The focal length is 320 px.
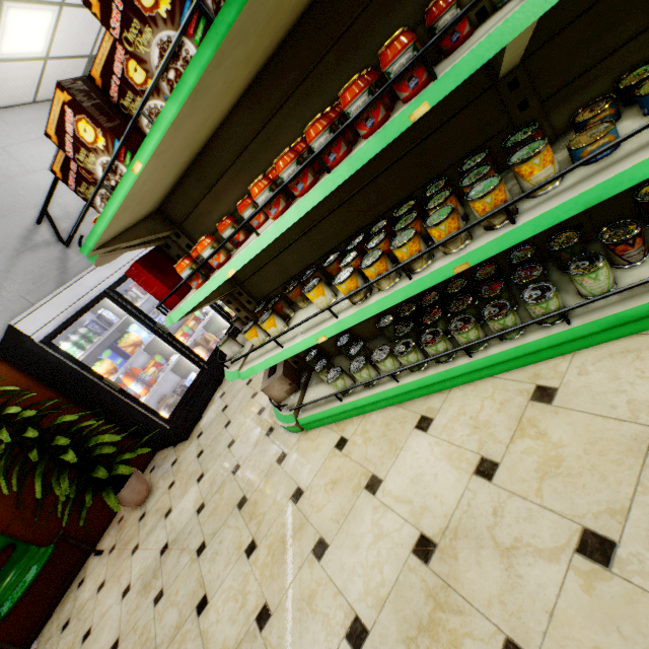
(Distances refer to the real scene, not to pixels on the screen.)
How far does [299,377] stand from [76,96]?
230 centimetres

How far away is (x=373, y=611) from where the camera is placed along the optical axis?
1.37 meters

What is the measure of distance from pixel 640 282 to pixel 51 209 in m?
6.82

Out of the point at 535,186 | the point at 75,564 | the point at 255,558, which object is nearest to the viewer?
the point at 535,186

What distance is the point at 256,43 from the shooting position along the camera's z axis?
50.6 inches

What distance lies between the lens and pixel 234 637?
1741 millimetres

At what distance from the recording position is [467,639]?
1.12 meters

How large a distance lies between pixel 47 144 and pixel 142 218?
522cm

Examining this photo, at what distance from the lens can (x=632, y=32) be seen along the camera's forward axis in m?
1.26

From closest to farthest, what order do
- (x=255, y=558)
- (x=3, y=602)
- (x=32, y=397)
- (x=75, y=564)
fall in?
(x=255, y=558)
(x=3, y=602)
(x=75, y=564)
(x=32, y=397)

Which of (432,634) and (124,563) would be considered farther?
(124,563)

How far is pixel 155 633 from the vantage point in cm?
217

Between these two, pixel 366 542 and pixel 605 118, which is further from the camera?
pixel 366 542

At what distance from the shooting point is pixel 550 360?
161 cm

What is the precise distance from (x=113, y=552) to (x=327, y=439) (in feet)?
9.80

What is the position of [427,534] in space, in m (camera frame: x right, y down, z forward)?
(0.46, 0.93, 1.44)

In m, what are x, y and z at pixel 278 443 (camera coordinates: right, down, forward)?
(-0.39, 1.01, 2.74)

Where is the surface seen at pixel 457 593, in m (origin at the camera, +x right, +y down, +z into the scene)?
(0.50, 1.01, 1.22)

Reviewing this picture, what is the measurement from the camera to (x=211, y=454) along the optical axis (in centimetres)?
347

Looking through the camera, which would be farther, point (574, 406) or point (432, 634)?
point (574, 406)

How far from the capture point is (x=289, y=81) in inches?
63.6

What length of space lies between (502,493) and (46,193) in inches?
270

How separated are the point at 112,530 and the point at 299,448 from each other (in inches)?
122
